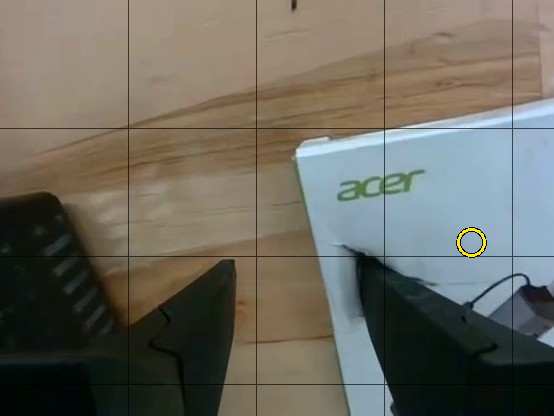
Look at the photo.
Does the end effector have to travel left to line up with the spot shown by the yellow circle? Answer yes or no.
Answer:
no
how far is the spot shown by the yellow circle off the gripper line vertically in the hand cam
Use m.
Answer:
up by 0.012 m
